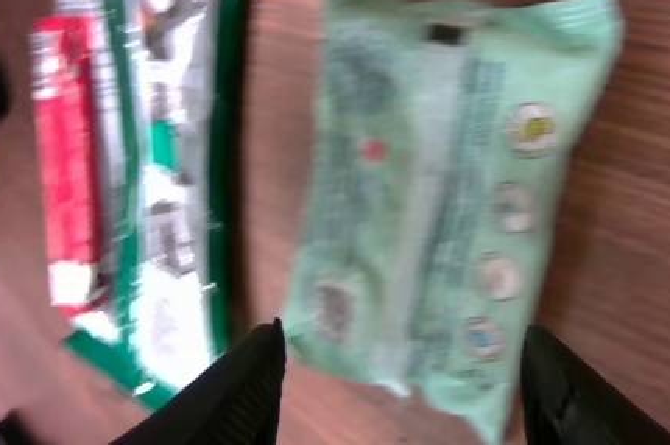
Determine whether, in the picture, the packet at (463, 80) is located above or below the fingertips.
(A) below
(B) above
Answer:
(B) above
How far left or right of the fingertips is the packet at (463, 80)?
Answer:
right by 15 mm
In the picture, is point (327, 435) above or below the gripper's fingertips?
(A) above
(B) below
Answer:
(B) below
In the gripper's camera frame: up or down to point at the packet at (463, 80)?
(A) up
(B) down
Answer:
(A) up
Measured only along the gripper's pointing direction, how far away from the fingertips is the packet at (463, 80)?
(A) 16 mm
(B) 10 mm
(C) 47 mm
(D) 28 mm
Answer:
(C) 47 mm
